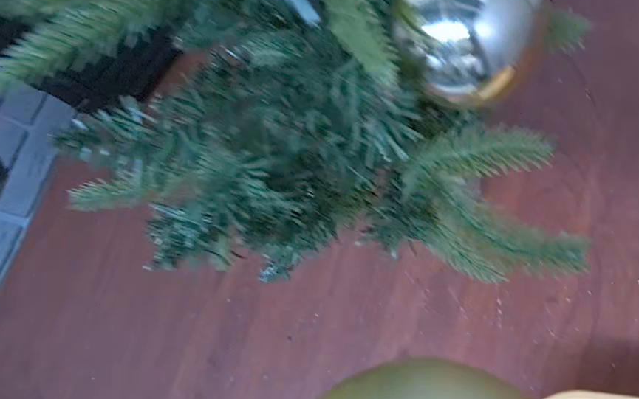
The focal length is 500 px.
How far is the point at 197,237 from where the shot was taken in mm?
236

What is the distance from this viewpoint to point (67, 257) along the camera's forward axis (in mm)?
660

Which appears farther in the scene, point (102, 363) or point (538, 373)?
point (102, 363)

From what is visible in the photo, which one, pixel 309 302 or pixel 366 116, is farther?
pixel 309 302

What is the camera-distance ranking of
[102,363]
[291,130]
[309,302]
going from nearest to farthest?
[291,130], [309,302], [102,363]

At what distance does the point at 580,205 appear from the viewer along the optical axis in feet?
1.231

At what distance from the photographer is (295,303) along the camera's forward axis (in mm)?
485

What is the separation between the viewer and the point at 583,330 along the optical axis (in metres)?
0.347

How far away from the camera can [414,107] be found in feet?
0.650

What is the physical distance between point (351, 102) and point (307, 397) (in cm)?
32.1

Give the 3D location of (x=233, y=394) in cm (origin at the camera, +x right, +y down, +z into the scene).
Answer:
(-7.5, 17.1, 48.9)

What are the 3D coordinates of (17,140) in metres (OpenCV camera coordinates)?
(-0.393, -0.073, 0.778)

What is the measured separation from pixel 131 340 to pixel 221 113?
1.352 feet

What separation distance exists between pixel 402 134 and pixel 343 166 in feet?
0.100

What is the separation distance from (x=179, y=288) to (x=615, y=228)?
432 millimetres

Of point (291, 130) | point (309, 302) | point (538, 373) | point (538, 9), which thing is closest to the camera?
point (538, 9)

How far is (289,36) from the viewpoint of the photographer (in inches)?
8.11

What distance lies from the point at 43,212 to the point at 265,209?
1.858ft

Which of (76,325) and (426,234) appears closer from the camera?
(426,234)

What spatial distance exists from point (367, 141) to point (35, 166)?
692 mm

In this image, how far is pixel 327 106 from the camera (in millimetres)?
214

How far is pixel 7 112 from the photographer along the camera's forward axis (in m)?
0.765

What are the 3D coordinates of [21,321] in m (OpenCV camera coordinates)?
(-0.333, 0.134, 0.663)
